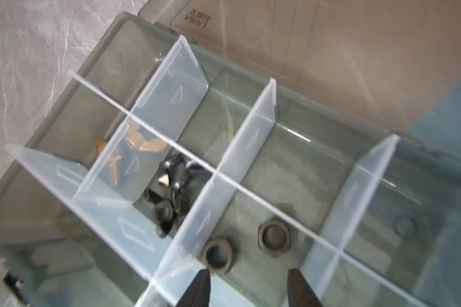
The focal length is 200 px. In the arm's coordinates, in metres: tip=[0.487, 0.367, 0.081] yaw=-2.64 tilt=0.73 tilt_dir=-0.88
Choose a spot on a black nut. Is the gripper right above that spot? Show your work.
Black nut: pixel (275, 236)
Where the gripper would land: (259, 257)
Gap right in the picture ~ 0.014 m
Gap up in the picture ~ 0.014 m
Picture right, in the arm's axes = (cos(yaw), sin(yaw)) = (cos(-2.64), sin(-2.64)) = (-0.877, -0.481)
Picture up, in the arm's axes = (-sin(yaw), cos(yaw)) = (0.481, -0.877)
Move = gap right * picture right + gap up * picture up = 0.014 * (-0.877, -0.481) + 0.014 * (0.481, -0.877) = (-0.006, -0.019) m
New position = tip + move = (0.487, 0.367) + (-0.006, -0.019) = (0.481, 0.348) m
Length of the move = sqrt((-0.006)**2 + (-0.019)**2) = 0.01992 m
Lined up (within 0.02 m)? 0.01992 < 0.02, so yes
